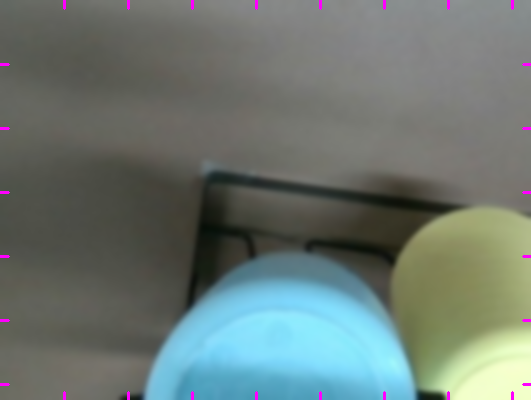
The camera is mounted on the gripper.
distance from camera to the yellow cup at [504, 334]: 188 millimeters
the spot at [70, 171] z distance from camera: 335 millimeters
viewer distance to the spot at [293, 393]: 140 millimeters
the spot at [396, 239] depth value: 356 millimeters
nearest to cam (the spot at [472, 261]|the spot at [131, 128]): The spot at [472, 261]
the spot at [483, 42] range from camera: 324 millimeters
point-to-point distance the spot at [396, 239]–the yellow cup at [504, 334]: 169 millimeters
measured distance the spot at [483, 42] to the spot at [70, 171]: 213 millimeters
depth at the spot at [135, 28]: 314 millimeters
